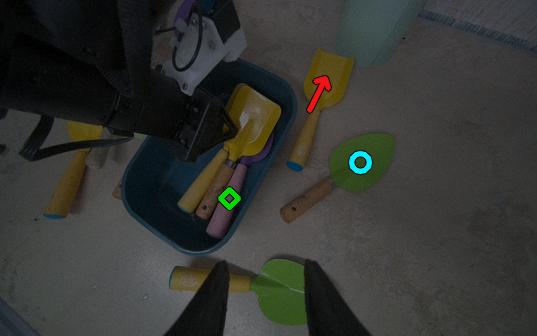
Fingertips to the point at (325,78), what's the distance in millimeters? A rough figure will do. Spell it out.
three hundred twenty-five millimetres
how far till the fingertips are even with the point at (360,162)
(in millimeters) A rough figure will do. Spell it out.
two hundred three millimetres
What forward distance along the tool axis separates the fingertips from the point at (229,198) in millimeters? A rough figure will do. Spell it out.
one hundred fifty-two millimetres
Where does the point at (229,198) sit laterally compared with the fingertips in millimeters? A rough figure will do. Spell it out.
fifty-one millimetres to the left
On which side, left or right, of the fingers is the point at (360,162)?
right
